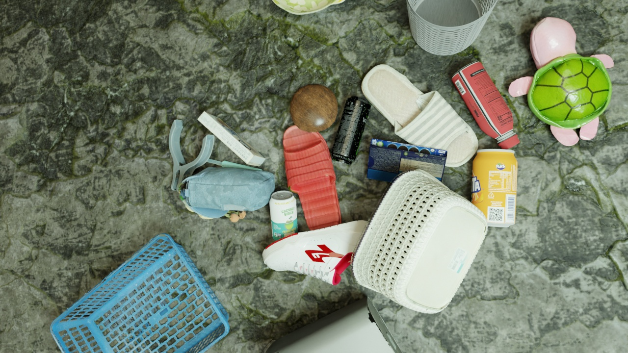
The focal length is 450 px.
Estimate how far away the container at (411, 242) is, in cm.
81.4
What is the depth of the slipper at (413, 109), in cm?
90.6
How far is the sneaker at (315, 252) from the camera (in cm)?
90.4
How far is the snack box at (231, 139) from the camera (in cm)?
97.2
